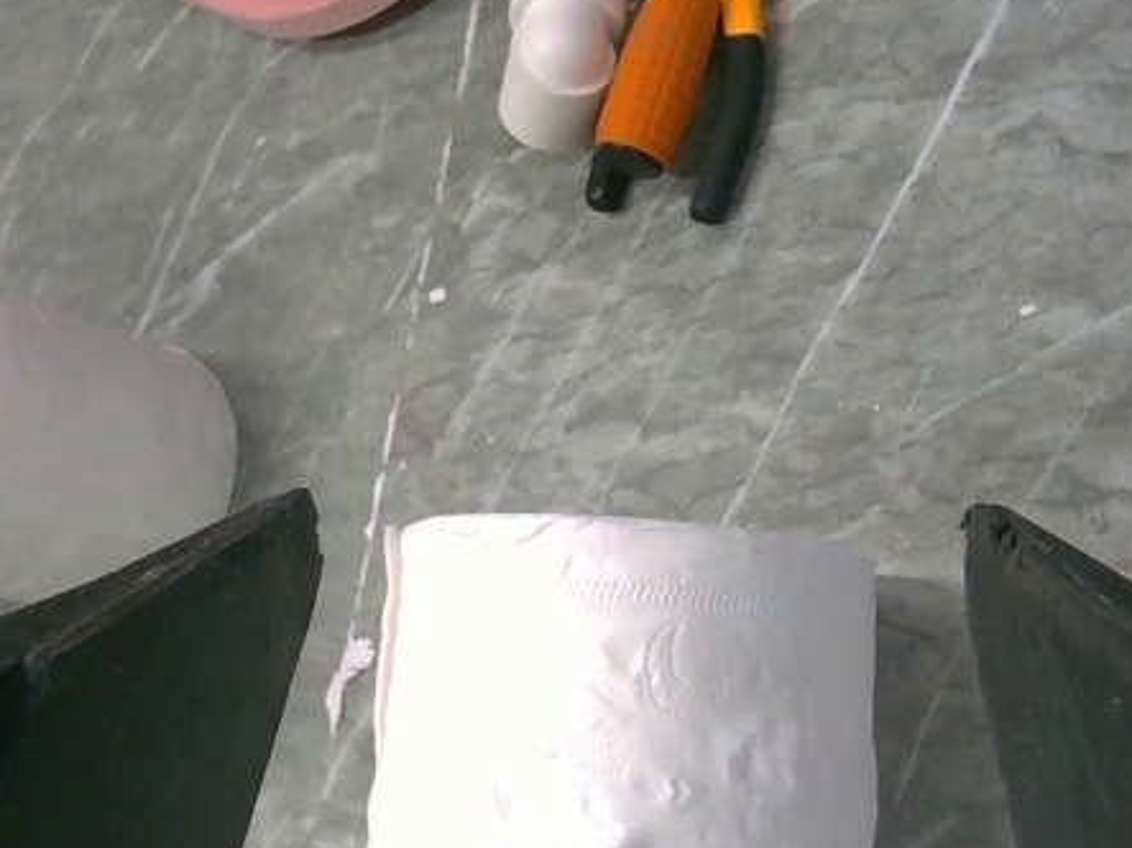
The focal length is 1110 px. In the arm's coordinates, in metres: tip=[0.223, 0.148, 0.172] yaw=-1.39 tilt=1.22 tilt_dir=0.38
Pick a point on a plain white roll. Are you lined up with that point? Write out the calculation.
Plain white roll: at (627, 780)
Where the gripper would land, going straight down: (948, 624)
Error right in the picture ≈ -0.036 m
Error up in the picture ≈ -0.035 m
Picture right, in the arm's axes = (cos(yaw), sin(yaw)) = (cos(-1.39), sin(-1.39)) = (0.180, -0.984)
Picture up, in the arm's axes = (-sin(yaw), cos(yaw)) = (0.984, 0.180)
Move = error right × picture right + error up × picture up = -0.036 × (0.180, -0.984) + (-0.035) × (0.984, 0.180) = (-0.041, 0.029) m
New position = tip + move = (0.223, 0.148) + (-0.041, 0.029) = (0.182, 0.177) m
Distance to move = √((-0.041)² + 0.029²) = 0.050 m
Lined up (within 0.02 m)? 0.050 ≥ 0.02, so no
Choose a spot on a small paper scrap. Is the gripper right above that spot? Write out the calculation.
Small paper scrap: at (341, 678)
Where the gripper would land, going straight down: (948, 624)
Error right in the picture ≈ -0.203 m
Error up in the picture ≈ -0.011 m
Picture right, in the arm's axes = (cos(yaw), sin(yaw)) = (cos(-1.39), sin(-1.39)) = (0.180, -0.984)
Picture up, in the arm's axes = (-sin(yaw), cos(yaw)) = (0.984, 0.180)
Move = error right × picture right + error up × picture up = -0.203 × (0.180, -0.984) + (-0.011) × (0.984, 0.180) = (-0.047, 0.198) m
New position = tip + move = (0.223, 0.148) + (-0.047, 0.198) = (0.176, 0.346) m
Distance to move = √((-0.047)² + 0.198²) = 0.204 m
Lined up (within 0.02 m)? 0.204 ≥ 0.02, so no
